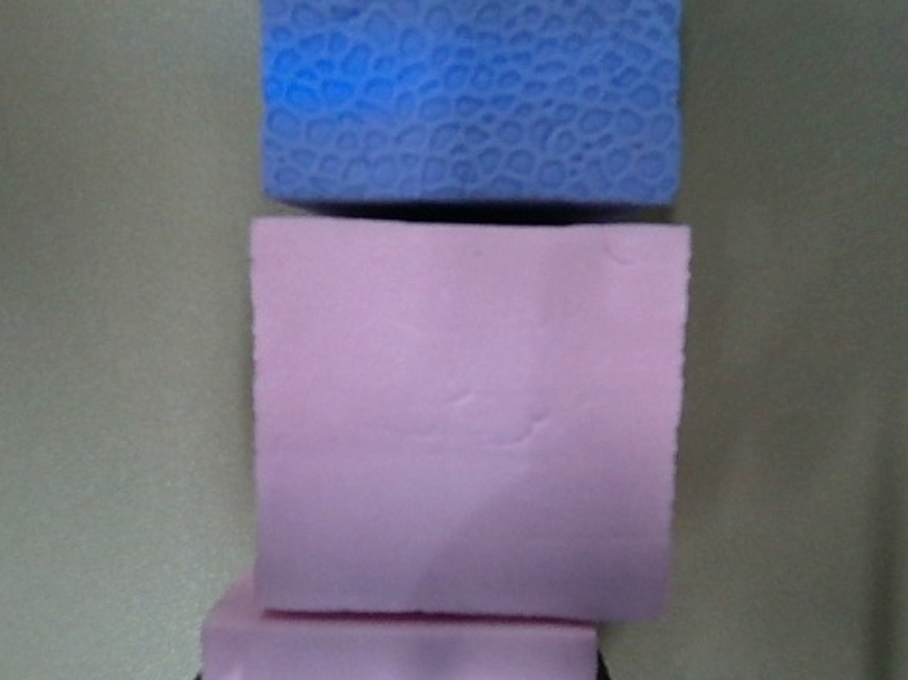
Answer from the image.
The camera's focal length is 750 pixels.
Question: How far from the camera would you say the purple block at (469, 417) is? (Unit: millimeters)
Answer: about 108 mm

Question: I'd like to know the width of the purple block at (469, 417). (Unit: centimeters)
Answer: about 6.1 cm

